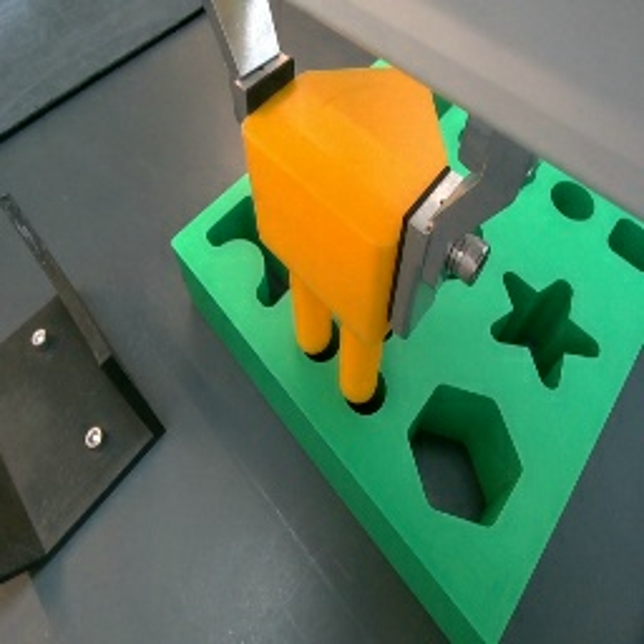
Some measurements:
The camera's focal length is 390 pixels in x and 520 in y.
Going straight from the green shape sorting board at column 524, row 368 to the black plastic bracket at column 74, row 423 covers 26.4cm.
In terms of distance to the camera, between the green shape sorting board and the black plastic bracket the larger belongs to the black plastic bracket.
